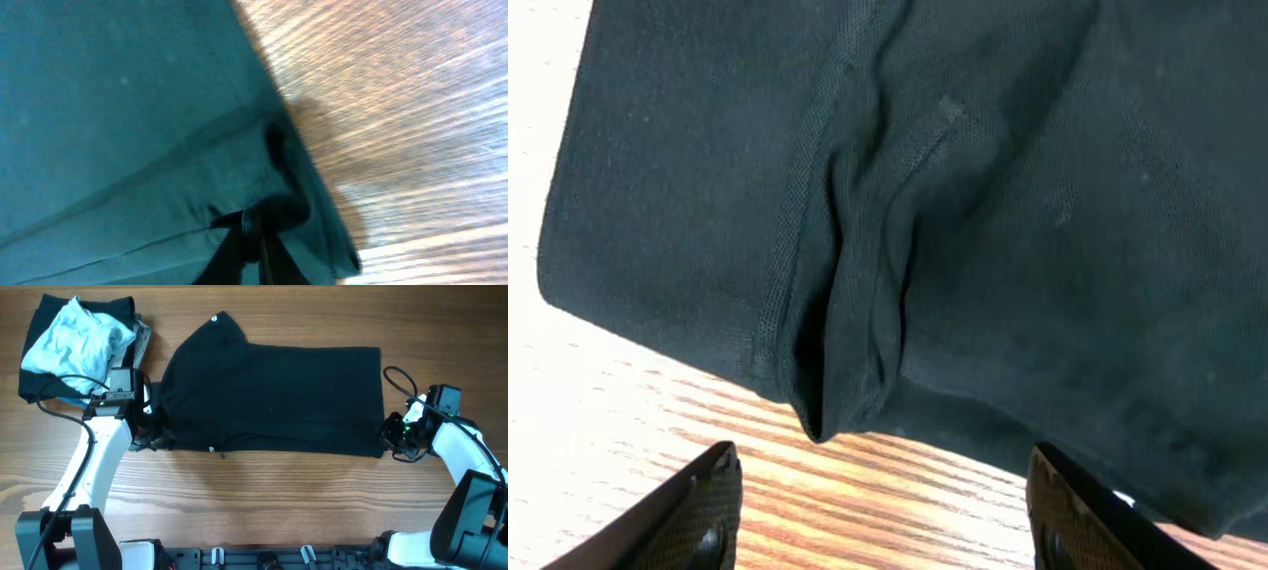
Prompt: For alignment with the shirt at <119, 119>, is a left correction of the hand required?
Response: yes

Prompt: In the wrist image, what vertical offset does the shirt at <119, 119> have from the end effector's pointing axis?
Response: up by 26mm

Prompt: Report the distance the shirt at <119, 119> lies ahead of the fingertips along the gripper's heading.
Response: approx. 54mm

